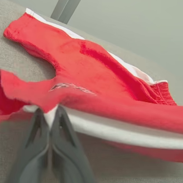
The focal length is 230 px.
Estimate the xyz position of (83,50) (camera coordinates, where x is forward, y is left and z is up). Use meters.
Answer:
(0.400, 0.014, 0.071)

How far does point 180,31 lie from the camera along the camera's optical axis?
103.7 centimetres

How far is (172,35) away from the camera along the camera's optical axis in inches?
40.72

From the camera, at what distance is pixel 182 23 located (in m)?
1.008

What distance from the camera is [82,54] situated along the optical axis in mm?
395

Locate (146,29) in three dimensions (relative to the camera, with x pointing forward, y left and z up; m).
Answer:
(0.982, -0.215, 0.250)

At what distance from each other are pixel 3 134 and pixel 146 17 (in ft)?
2.824

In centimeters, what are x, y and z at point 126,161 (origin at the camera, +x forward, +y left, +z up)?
(28.9, -4.3, -8.7)

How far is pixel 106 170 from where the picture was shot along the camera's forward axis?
0.259 metres

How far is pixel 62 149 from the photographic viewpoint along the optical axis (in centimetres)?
7.7

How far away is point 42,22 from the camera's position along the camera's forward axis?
0.399 m

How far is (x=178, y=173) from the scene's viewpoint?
33.8cm

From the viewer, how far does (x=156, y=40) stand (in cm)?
103.1
